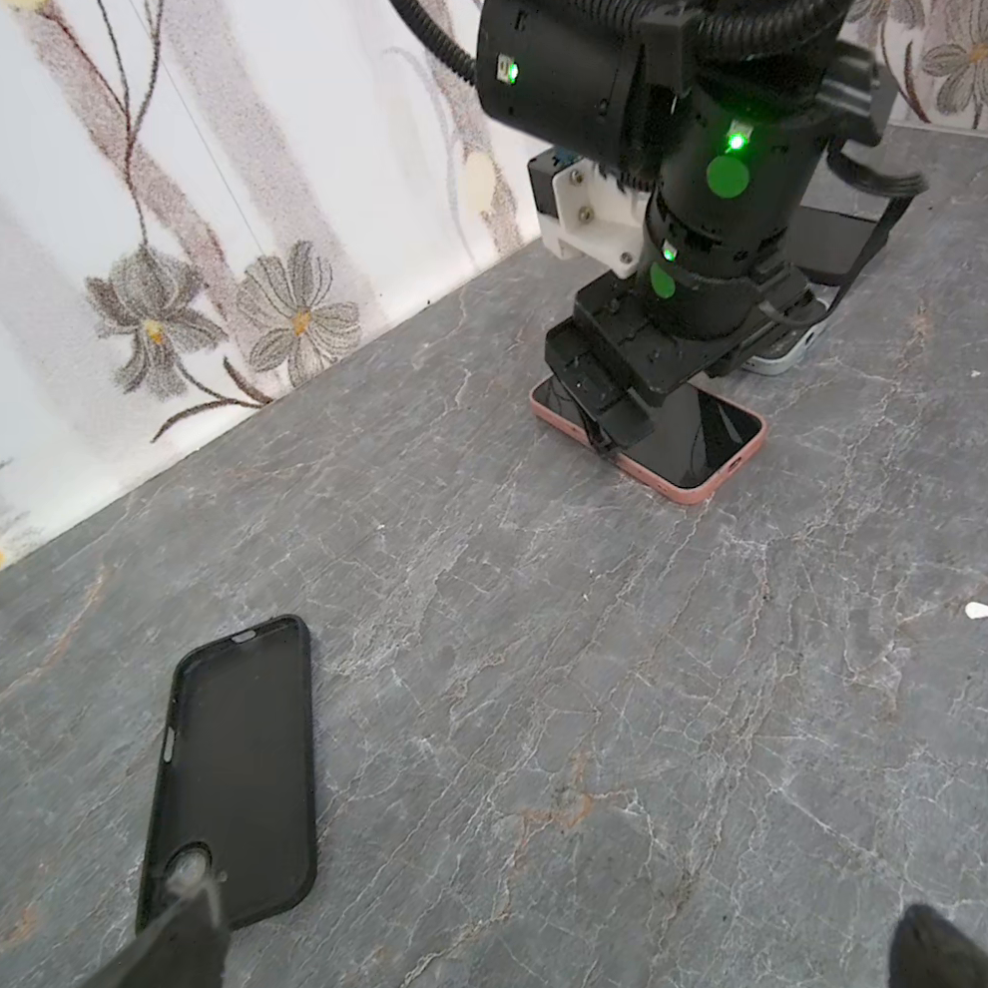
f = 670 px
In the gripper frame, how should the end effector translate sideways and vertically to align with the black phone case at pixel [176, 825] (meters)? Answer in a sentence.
Aligning the claw with the black phone case at pixel [176, 825] in the gripper's own frame takes 0.175 m to the left and 0.162 m down.

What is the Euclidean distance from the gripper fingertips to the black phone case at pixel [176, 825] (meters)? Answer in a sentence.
The distance from the fingertips to the black phone case at pixel [176, 825] is 0.290 m.

